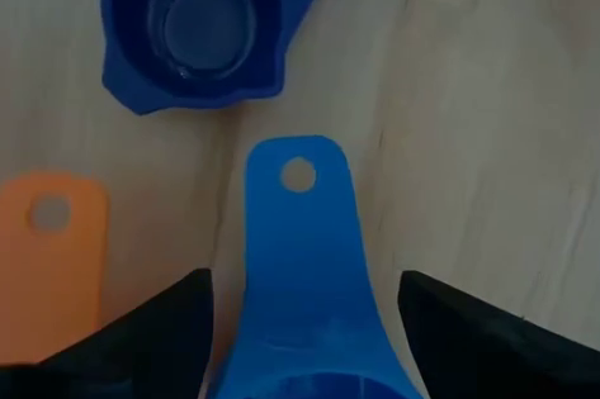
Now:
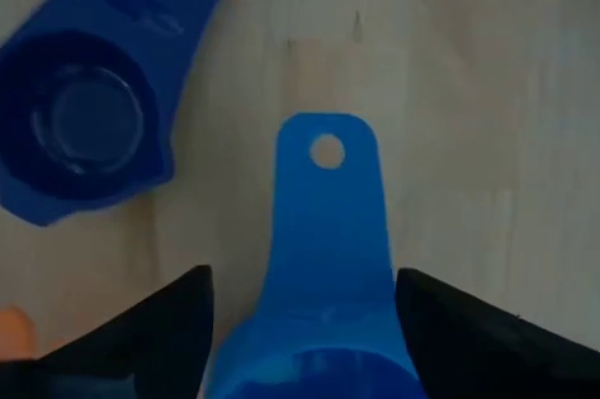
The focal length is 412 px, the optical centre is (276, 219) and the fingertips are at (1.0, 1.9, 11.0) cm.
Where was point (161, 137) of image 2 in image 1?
[278, 53]
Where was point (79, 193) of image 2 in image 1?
[182, 88]
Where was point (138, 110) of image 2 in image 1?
[252, 26]
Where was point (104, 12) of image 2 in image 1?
out of view
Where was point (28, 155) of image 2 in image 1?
[138, 41]
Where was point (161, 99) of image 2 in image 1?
[288, 11]
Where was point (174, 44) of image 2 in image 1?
out of view
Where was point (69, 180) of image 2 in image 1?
[172, 76]
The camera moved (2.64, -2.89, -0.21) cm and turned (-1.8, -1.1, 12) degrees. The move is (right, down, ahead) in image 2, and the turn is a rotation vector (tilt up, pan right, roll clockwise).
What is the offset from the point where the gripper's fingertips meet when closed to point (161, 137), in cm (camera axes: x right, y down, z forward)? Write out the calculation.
In image 1: (278, 53)
Lens distortion: small
With the camera's turn undone = (278, 53) rotated by (1.8, 1.1, -12) degrees = (250, 40)
Shift in y = 40 − 137 = -97 px
Pixels from centre = 40 − 219 = -179 px
Depth = (focal length × move down − pixels from centre × move ahead) / shift = (412 × (-2.89) − (-179) × (-0.21)) / (-97) = (-1190.68 − 37.59) / (-97) = -1228.27 / (-97) = 12.7 cm
Right of the camera = (x − centre x) × depth / focal length = (161 − 276) × 12.7 / 412 = -3.5 cm
Down from the camera = (y − centre y) × depth / focal length = (137 − 219) × 12.7 / 412 = -2.5 cm
From the fingertips = (right, down, depth) − fingertips = (-3.5, -2.5, 12.7) − (1.0, 1.9, 11.0) = (-4.5, -4.4, 1.7) cm
Between the fingers? no
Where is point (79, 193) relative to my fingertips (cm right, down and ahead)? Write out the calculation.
In image 1: (182, 88)
Lens distortion: small
With the camera's turn undone = (182, 88) rotated by (1.8, 1.1, -12) degrees = (163, 96)
Shift in y = 96 − 193 = -97 px
Pixels from centre = 96 − 219 = -123 px
Depth = (focal length × move down − pixels from centre × move ahead) / shift = (412 × (-2.89) − (-123) × (-0.21)) / (-97) = (-1190.68 − 25.83) / (-97) = -1216.51 / (-97) = 12.5 cm
Right of the camera = (x − centre x) × depth / focal length = (79 − 276) × 12.5 / 412 = -6.0 cm
Down from the camera = (y − centre y) × depth / focal length = (193 − 219) × 12.5 / 412 = -0.8 cm
From the fingertips = (right, down, depth) − fingertips = (-6.0, -0.8, 12.5) − (1.0, 1.9, 11.0) = (-7.0, -2.7, 1.5) cm
Between the fingers? no
